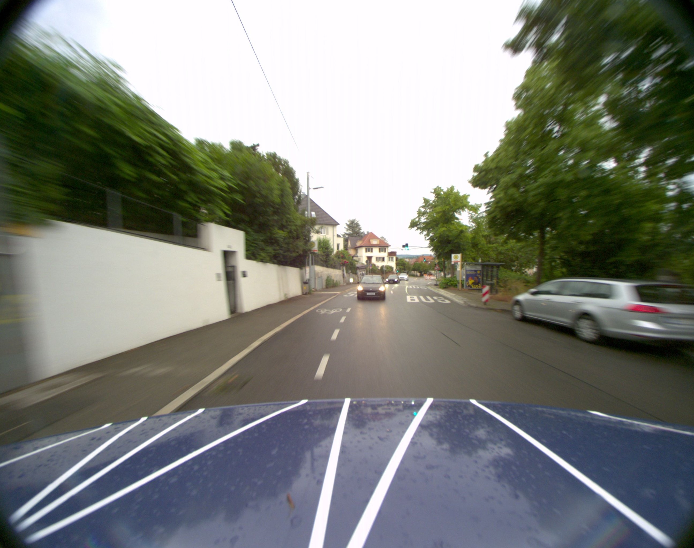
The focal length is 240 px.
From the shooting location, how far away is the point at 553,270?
707 inches

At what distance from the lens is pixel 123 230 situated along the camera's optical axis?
6.56m

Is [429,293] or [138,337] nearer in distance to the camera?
[138,337]

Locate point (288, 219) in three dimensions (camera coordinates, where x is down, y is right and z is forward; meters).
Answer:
(-3.07, -3.18, 13.00)

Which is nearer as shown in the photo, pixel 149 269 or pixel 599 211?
pixel 149 269

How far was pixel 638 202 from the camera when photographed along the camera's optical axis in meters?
8.15

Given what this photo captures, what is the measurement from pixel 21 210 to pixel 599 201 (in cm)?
1374

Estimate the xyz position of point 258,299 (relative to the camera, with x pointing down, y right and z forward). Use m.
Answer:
(0.95, -3.83, 10.40)

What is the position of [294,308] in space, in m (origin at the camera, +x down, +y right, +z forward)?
(1.45, -2.47, 11.26)

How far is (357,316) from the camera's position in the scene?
9.56 meters

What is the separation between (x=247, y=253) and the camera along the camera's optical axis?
1008 cm

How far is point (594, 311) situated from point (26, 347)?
9835 millimetres

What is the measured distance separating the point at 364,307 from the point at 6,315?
33.5 feet

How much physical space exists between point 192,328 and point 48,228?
135 inches

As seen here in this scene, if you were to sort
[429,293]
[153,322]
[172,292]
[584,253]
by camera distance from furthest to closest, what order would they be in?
1. [429,293]
2. [584,253]
3. [172,292]
4. [153,322]

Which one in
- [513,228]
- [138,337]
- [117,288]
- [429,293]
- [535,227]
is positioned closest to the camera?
[117,288]

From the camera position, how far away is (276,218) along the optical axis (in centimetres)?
1152

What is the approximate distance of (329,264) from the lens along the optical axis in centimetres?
2401

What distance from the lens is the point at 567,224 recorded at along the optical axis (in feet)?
29.8

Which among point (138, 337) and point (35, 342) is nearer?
point (35, 342)

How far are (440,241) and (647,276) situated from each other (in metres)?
16.5

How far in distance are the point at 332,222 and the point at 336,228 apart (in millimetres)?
1302

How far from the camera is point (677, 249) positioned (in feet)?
36.2
